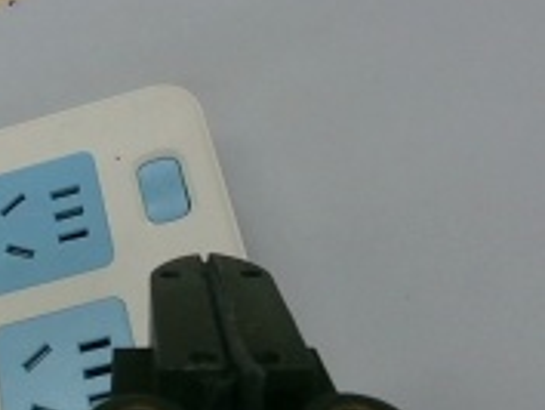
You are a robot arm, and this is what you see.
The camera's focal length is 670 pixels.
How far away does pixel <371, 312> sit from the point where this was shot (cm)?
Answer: about 18.8 cm
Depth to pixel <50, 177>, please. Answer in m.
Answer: about 0.173 m
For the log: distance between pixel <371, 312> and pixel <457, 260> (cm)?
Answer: about 2.8 cm
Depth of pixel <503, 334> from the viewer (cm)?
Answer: about 18.6 cm
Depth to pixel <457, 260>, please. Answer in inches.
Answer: about 7.7 in
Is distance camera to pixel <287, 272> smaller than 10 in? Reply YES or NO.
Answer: YES
